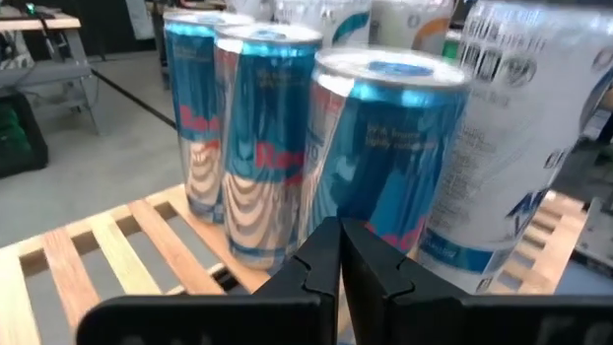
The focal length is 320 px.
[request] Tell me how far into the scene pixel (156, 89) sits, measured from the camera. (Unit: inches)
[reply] about 134.7 inches
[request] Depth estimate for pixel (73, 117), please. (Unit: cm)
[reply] about 272.7 centimetres
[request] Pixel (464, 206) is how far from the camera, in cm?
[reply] about 15.0 centimetres
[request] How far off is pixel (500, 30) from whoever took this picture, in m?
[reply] about 0.117 metres
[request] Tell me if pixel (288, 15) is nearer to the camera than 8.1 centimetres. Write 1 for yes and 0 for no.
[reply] 0
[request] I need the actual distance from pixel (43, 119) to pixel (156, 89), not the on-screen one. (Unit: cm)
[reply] about 106.6 centimetres
